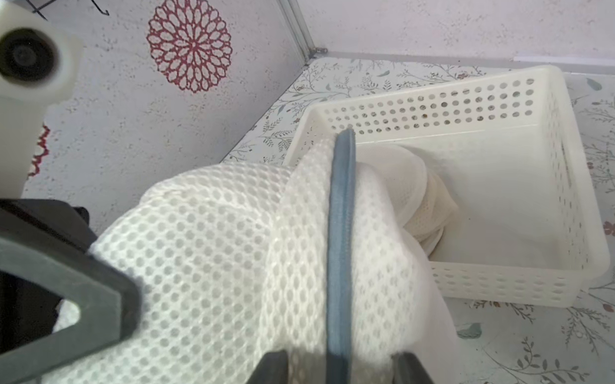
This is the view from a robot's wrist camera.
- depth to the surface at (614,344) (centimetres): 26.5
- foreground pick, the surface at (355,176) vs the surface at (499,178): surface at (355,176)
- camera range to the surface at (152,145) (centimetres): 68.8
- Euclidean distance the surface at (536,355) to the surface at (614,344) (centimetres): 6.3
